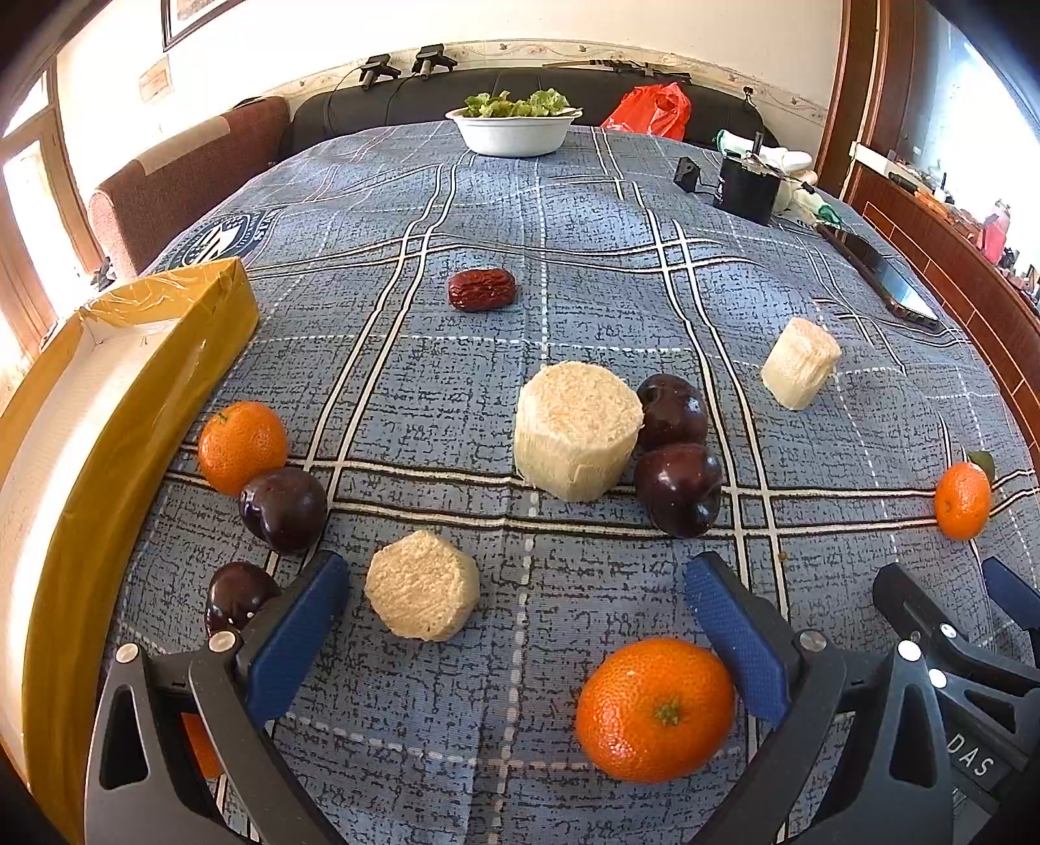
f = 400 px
> If you stuck a marker halfway between the orange at (655, 708) and the red date, which side of the marker would the orange at (655, 708) be on, right or left?
Right.
> If the gripper traveled in a straight line from the camera to each object, which trip would be shorter, the orange at (655, 708) or the red date?
The orange.
> From the camera's view, which side of the orange at (655, 708) should I push, right or left, to slide it toward the red date?
Right.
> If a waterline drawn on the image rose steadily from its bottom edge, which of the orange at (655, 708) or the red date would it reach last?
The red date.
